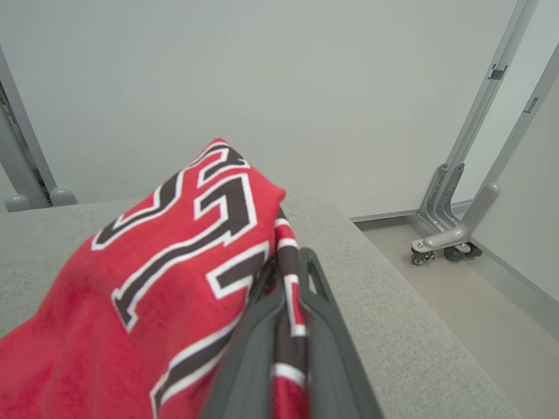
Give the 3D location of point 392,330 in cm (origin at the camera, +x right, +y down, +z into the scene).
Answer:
(8.7, 9.3, 21.1)

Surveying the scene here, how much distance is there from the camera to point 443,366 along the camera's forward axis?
0.621 ft

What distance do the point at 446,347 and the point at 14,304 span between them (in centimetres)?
31.1

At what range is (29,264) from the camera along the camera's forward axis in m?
0.225

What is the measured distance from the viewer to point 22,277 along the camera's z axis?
213 mm

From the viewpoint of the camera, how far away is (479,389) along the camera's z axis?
177 millimetres

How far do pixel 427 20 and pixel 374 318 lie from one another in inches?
24.00

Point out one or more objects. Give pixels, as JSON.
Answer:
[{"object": "red jersey", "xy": [89, 302]}]

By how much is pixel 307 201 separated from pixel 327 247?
9.2 cm

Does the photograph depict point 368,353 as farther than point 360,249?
No

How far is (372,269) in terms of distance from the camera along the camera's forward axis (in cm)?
26.4

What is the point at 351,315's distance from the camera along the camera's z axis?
218mm

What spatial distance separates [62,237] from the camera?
258 mm

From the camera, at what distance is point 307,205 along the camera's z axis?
352 millimetres

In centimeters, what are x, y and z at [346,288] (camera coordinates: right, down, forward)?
(5.8, 6.8, 24.1)

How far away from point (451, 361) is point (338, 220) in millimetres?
176
